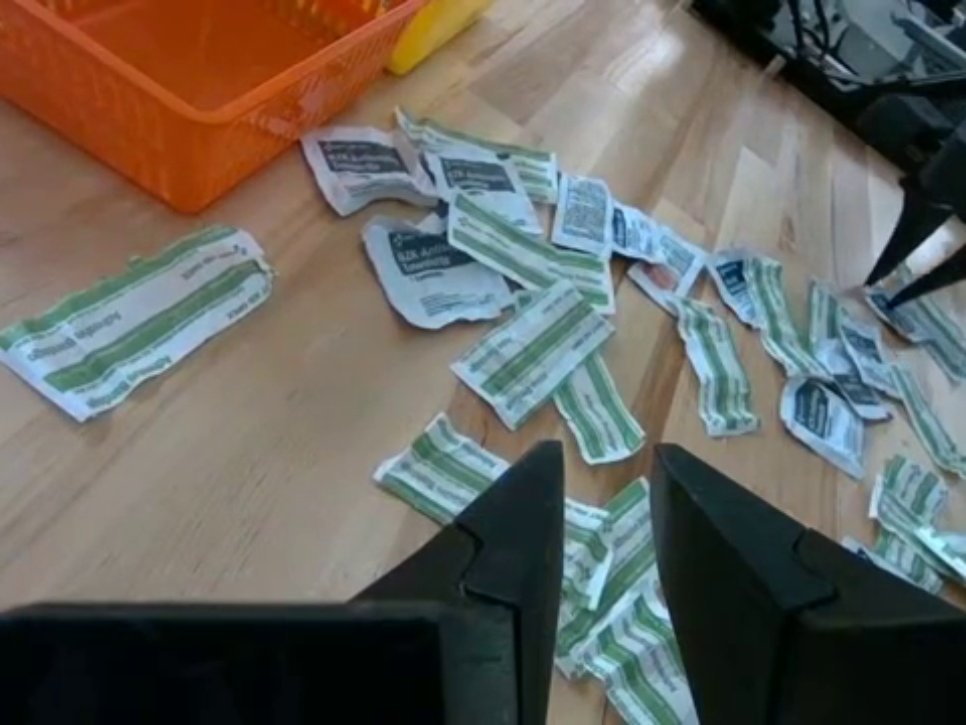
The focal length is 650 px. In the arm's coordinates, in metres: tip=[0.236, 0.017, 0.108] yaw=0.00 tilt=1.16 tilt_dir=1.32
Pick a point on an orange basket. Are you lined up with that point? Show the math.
Orange basket: pixel (268, 51)
Spot straight below the gripper: (391, 675)
Offset right in the image ≈ -0.110 m
Offset up in the image ≈ 0.252 m
Image right, in the arm's axes = (cos(yaw), sin(yaw)) = (cos(0.00), sin(0.00)) = (1.000, 0.000)
Image up, in the arm's axes = (-sin(yaw), cos(yaw)) = (0.000, 1.000)
Move = offset right * image right + offset up * image up = -0.110 * (1.000, 0.000) + 0.252 * (0.000, 1.000) = (-0.110, 0.252) m
Goal = tip + move = (0.236, 0.017) + (-0.110, 0.252) = (0.126, 0.269) m
Distance to move = sqrt((-0.110)^2 + 0.252^2) = 0.275 m
Lined up (within 0.02 m)? 0.275 >= 0.02, so no
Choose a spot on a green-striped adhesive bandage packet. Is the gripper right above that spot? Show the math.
Green-striped adhesive bandage packet: pixel (125, 325)
Spot straight below the gripper: (391, 675)
Offset right in the image ≈ -0.103 m
Offset up in the image ≈ 0.087 m
Image right, in the arm's axes = (cos(yaw), sin(yaw)) = (cos(0.00), sin(0.00)) = (1.000, 0.000)
Image up, in the arm's axes = (-sin(yaw), cos(yaw)) = (0.000, 1.000)
Move = offset right * image right + offset up * image up = -0.103 * (1.000, 0.000) + 0.087 * (0.000, 1.000) = (-0.103, 0.087) m
Goal = tip + move = (0.236, 0.017) + (-0.103, 0.087) = (0.133, 0.104) m
Distance to move = sqrt((-0.103)^2 + 0.087^2) = 0.135 m
Lined up (within 0.02 m)? 0.135 >= 0.02, so no
